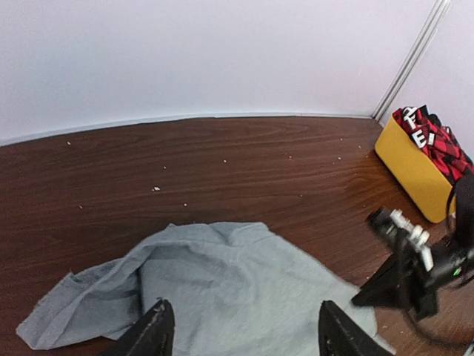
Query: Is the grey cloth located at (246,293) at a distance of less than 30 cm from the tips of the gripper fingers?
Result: Yep.
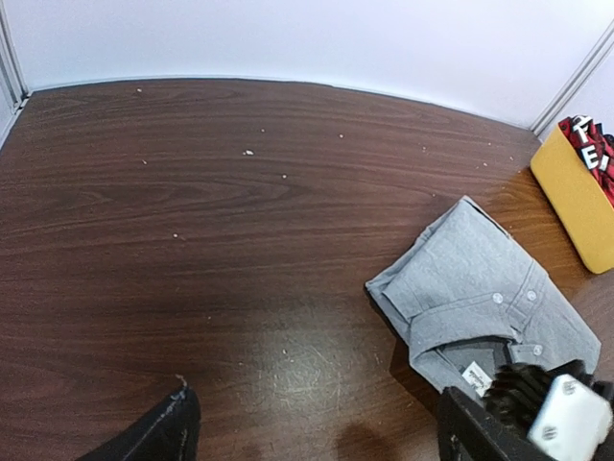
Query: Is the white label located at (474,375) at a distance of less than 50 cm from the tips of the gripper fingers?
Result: Yep.
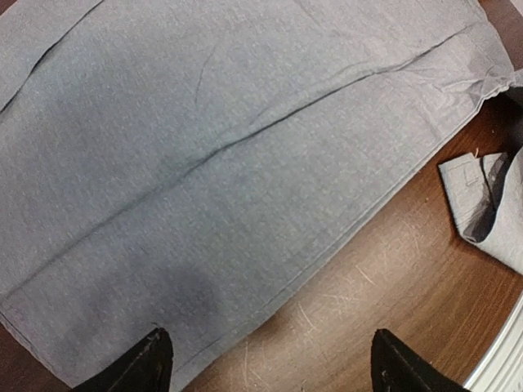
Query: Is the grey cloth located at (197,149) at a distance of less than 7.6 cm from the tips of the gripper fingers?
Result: Nope.
